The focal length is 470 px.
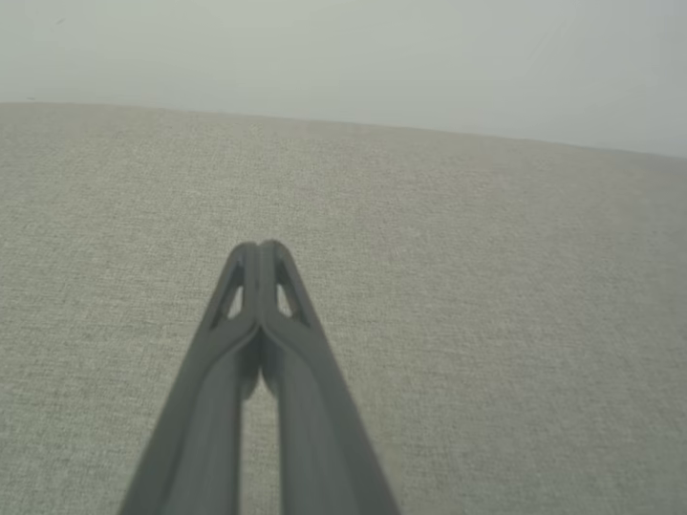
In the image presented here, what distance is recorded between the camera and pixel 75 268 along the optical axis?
24.9 centimetres

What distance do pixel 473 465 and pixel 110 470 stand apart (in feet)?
0.50

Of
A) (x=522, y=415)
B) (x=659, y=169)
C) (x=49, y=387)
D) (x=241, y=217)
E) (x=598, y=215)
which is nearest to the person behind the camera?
(x=49, y=387)

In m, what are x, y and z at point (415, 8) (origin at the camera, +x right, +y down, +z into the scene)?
(0.092, -0.317, 0.584)

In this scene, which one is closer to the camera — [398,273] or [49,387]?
[49,387]

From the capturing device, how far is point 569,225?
362 millimetres

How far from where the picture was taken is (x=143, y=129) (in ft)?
1.36

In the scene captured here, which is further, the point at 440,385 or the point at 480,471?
the point at 440,385

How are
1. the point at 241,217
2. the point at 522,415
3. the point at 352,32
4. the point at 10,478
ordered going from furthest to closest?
the point at 352,32 → the point at 241,217 → the point at 522,415 → the point at 10,478

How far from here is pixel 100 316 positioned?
22.9cm

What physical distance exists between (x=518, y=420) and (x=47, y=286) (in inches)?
9.82

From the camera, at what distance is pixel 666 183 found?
45.8cm

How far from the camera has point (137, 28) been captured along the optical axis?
567 millimetres

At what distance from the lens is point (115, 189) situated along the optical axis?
31.5cm

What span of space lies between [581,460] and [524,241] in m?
0.15

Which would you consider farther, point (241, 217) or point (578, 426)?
point (241, 217)

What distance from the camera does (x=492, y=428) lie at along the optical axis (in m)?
0.23

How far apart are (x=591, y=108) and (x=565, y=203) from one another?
15.31 inches

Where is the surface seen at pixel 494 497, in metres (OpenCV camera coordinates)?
(0.062, 0.099, 0.207)

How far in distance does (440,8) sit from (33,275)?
1.844 feet

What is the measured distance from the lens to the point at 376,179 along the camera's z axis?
1.250ft

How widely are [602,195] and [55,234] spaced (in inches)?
16.59

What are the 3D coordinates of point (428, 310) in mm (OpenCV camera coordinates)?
(47, 29, 271)
